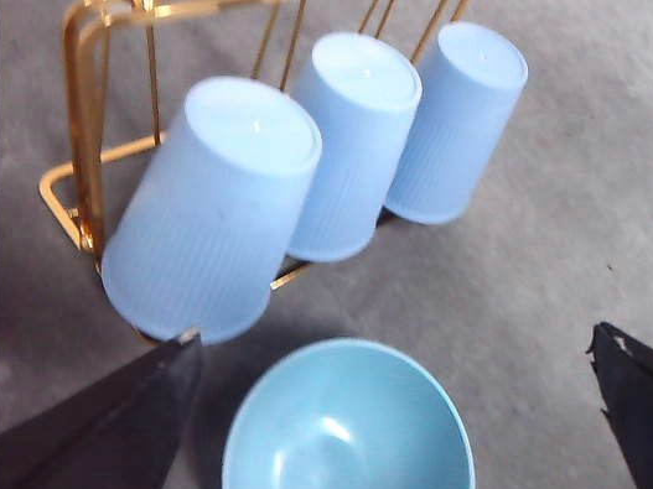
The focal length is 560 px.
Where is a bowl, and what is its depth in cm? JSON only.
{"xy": [346, 424], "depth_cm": 31.4}
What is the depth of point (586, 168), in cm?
54.9
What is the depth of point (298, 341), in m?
0.343
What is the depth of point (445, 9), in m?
0.606
